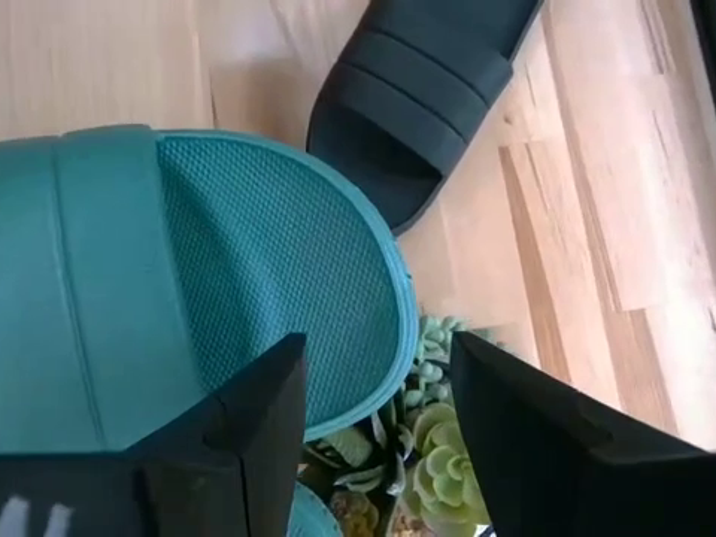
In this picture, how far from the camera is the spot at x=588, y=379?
~0.310 m
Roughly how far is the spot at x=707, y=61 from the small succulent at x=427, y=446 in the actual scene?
~0.305 m
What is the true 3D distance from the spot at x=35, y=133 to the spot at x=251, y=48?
~0.158 m
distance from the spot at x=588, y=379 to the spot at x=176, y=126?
~0.314 m
